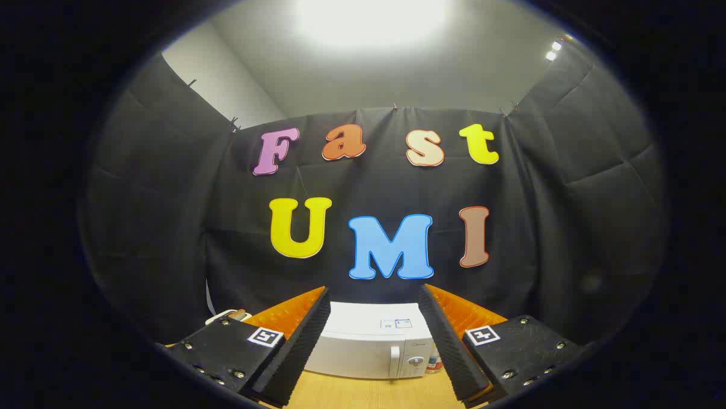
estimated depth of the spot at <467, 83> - 1.589 meters
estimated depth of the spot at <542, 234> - 0.607 meters
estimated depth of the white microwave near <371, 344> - 0.360 meters
